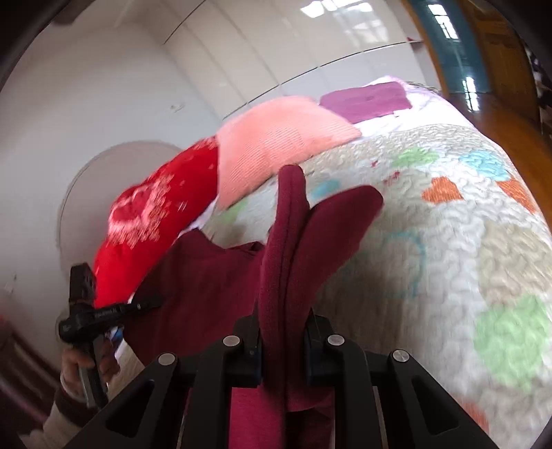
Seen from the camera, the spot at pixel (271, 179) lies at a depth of 20.7 in.
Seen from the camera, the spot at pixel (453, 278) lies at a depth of 5.9 in.
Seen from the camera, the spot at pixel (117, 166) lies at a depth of 47.4 in.
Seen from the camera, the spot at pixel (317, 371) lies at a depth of 2.5 in.
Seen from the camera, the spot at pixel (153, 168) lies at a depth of 57.4 in.
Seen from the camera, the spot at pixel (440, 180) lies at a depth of 8.8 in.
